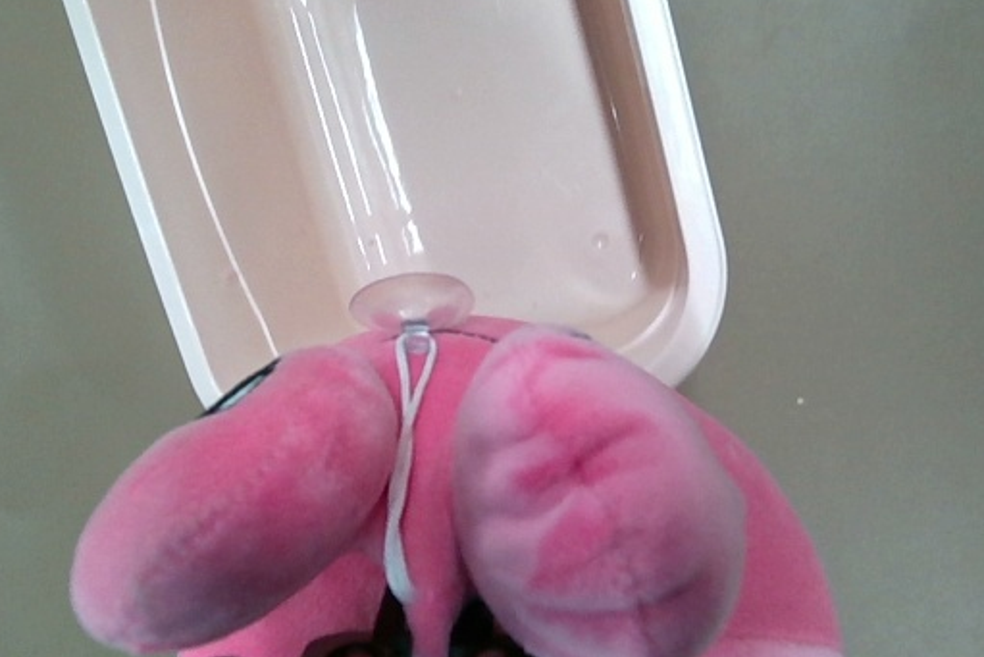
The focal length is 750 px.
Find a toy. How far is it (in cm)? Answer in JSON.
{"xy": [563, 488], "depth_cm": 11.3}
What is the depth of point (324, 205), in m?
0.44
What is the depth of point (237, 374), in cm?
35.1
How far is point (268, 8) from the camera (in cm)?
43.0
